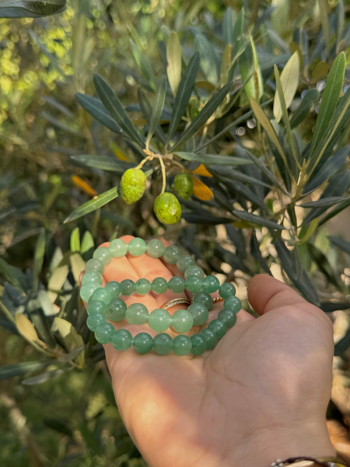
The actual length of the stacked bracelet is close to 8.0 cm.
